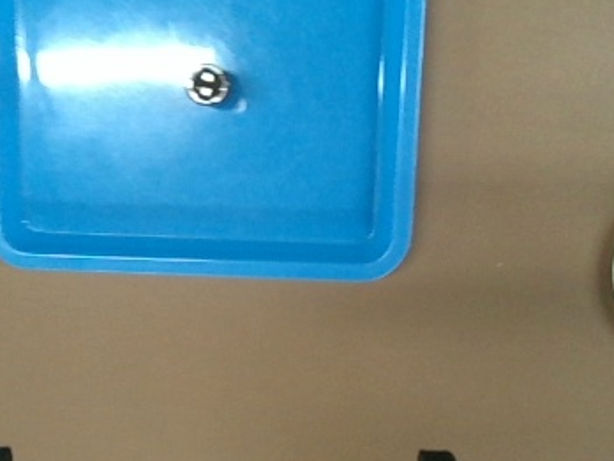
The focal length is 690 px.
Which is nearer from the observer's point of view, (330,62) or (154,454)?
(330,62)

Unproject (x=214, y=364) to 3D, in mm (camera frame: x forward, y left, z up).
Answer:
(571, 78, -113)

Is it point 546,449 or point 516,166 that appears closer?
point 516,166

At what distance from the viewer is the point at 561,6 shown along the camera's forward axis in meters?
0.529

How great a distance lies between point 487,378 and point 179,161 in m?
0.311

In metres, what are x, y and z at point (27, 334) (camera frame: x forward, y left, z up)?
(0.563, 0.237, -0.088)

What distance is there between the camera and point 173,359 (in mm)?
569

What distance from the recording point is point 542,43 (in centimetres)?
53.3

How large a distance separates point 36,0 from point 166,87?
121 mm

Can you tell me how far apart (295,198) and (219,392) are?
0.177m

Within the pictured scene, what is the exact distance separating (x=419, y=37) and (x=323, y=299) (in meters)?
0.216

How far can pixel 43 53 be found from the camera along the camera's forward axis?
0.523 meters

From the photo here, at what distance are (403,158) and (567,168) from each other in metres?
0.135

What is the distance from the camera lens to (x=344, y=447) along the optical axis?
0.587 m

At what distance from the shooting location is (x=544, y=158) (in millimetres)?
548

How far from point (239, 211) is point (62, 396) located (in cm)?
22.3

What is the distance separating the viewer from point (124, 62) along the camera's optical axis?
1.727 feet

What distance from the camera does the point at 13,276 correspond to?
554mm

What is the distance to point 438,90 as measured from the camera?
537 millimetres

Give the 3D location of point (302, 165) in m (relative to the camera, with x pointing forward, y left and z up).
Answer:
(0.544, 0.004, 0.052)
